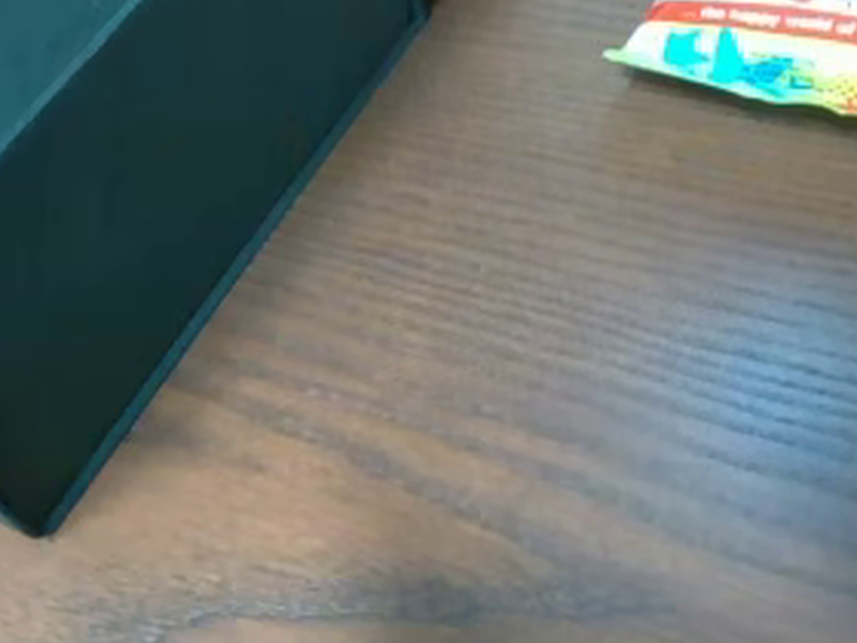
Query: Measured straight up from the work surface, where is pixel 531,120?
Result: 0.0 centimeters
